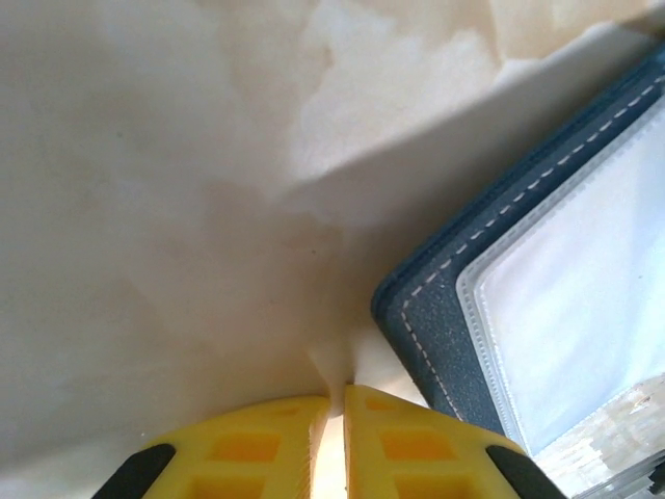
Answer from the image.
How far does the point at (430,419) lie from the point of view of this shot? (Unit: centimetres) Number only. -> 7.2
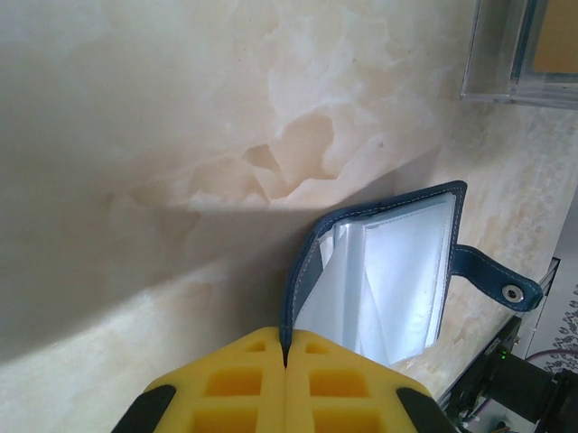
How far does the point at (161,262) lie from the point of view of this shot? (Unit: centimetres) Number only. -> 10.2
